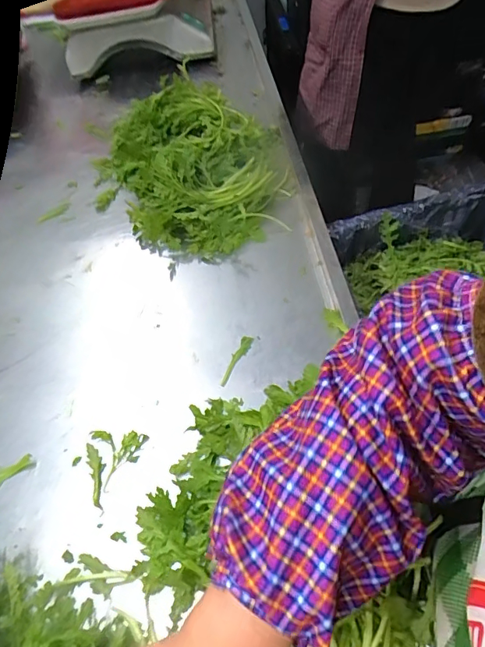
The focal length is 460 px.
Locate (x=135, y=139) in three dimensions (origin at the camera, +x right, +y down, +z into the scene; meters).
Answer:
(-0.167, -0.287, 0.726)

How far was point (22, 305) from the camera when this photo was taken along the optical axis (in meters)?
0.635

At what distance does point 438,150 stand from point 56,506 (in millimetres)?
1926

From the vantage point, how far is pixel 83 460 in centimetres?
50.0

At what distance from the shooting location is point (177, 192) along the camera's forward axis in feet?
2.124

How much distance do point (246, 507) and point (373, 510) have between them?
0.242 ft

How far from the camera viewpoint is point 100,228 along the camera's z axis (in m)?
0.703

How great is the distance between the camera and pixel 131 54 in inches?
34.14

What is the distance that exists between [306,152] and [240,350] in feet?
4.355

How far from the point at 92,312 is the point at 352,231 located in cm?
46.7

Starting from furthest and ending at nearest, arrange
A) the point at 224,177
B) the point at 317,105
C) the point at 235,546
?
the point at 317,105 > the point at 224,177 > the point at 235,546

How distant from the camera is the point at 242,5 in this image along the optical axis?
1107 mm

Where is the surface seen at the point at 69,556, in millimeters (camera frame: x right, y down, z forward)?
(-167, 225, 448)

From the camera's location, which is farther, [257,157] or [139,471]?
[257,157]

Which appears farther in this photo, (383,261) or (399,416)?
(383,261)

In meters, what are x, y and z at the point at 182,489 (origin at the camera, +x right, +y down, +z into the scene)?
(-0.059, 0.165, 0.463)

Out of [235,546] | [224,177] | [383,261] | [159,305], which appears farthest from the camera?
[383,261]

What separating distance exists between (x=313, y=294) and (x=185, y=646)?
0.411 meters

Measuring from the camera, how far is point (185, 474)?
47.5 cm

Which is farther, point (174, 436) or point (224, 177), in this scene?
point (224, 177)

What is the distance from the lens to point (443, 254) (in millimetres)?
866

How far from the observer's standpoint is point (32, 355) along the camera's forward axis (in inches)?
23.12

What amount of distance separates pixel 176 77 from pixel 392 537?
72.8 centimetres
